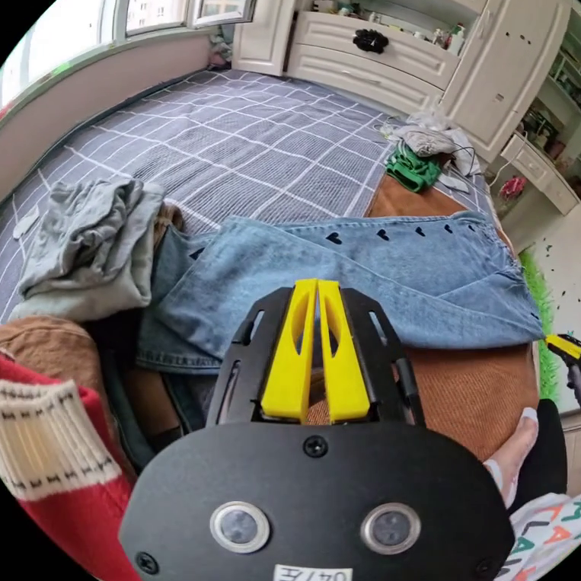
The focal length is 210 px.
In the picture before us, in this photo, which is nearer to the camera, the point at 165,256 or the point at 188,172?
the point at 165,256

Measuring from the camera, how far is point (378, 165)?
3.828ft

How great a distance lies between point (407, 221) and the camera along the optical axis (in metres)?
0.926

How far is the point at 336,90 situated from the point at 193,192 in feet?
7.615

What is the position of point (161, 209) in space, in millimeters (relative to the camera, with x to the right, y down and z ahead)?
(-436, -257, 616)

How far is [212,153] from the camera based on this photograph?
103.0 cm

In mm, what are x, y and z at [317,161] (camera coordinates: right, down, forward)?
(136, -736, 1089)

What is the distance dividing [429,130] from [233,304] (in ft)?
6.965

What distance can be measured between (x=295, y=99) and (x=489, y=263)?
86.74 inches

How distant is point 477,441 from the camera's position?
0.455 meters

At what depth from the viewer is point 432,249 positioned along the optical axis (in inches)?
33.89

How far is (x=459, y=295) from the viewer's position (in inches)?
28.83

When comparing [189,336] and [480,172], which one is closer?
[189,336]

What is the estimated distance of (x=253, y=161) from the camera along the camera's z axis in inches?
40.38

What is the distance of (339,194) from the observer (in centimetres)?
96.4

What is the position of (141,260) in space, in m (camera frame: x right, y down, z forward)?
(-0.376, -0.069, 0.468)

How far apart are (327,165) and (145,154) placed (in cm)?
111.1

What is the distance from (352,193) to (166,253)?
883 millimetres

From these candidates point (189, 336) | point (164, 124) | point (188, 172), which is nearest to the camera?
point (189, 336)

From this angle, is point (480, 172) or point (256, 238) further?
point (480, 172)

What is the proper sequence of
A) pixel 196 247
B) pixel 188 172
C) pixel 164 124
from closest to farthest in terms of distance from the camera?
pixel 196 247 → pixel 188 172 → pixel 164 124

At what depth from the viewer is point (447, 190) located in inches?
46.83

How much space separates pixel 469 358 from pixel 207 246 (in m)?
1.050
